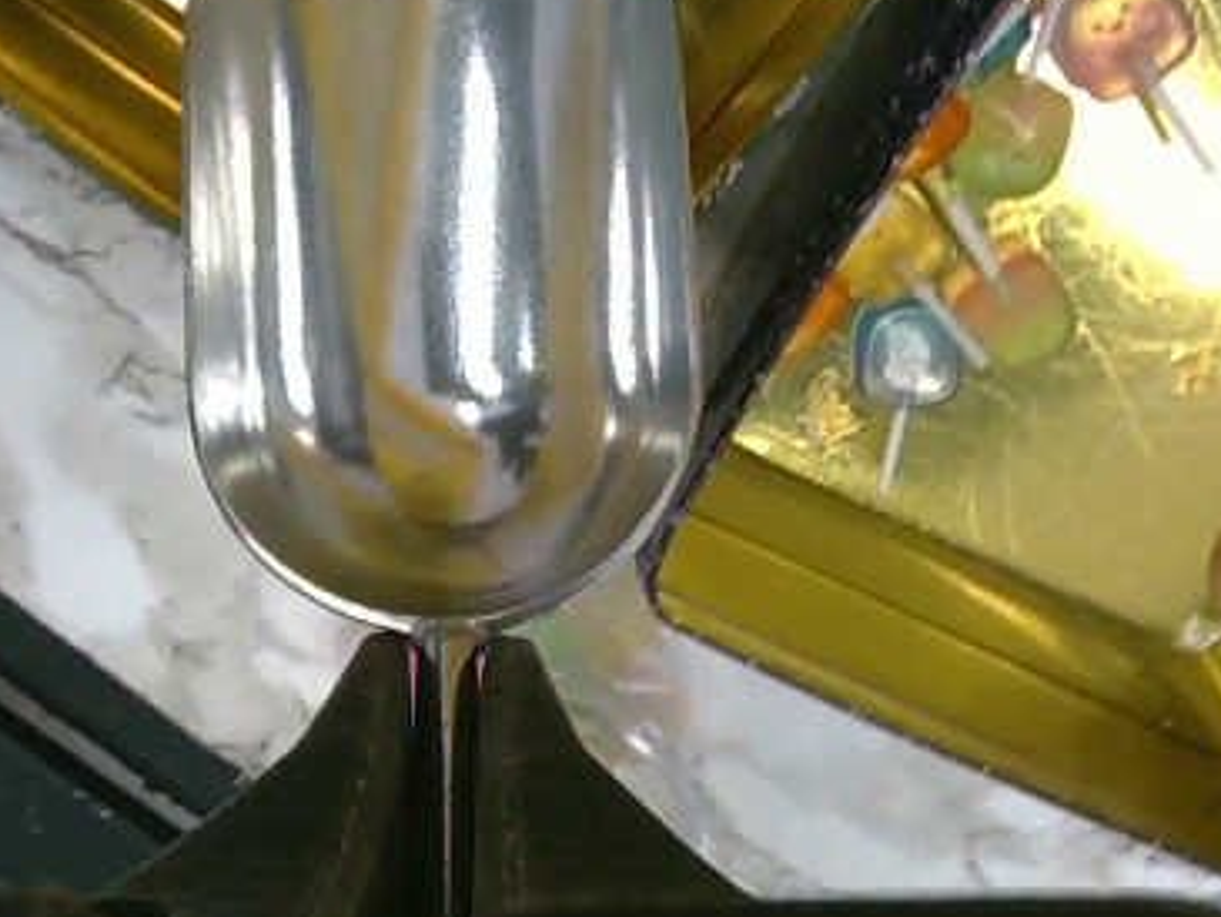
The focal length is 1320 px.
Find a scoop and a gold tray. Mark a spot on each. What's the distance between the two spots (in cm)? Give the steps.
Scoop: pixel (446, 369), depth ≈ 14.9 cm
Gold tray: pixel (1005, 604), depth ≈ 28.9 cm
Difference in the image plane ≈ 12.2 cm
Depth difference = 28.9 - 14.9 = 14.0 cm
Straight-line distance = √(difference in the image plane² + depth difference²) = √(12.2² + 14.0²) = 18.6 cm
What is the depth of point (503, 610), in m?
0.144
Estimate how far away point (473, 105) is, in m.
0.150
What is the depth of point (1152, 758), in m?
0.283
